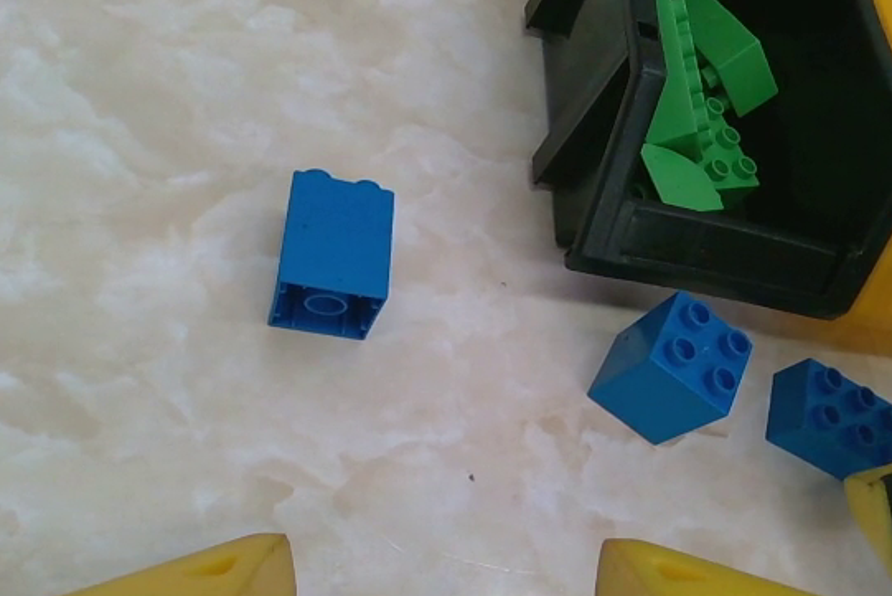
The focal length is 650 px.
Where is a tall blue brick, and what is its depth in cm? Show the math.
Position in the image: (831, 421)
Opposite edges: (814, 466), (858, 384)
Apparent size = sqrt((858 - 814)^2 + (466 - 384)^2) = 93 px
True size ≈ 3.6 cm
Depth = focal length * true size / apparent size = 650 * 3.6 / 93 = 25.2 cm
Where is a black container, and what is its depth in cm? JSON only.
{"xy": [838, 146], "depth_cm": 25.6}
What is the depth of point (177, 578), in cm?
7.6
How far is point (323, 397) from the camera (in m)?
0.203
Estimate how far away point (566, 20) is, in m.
0.285
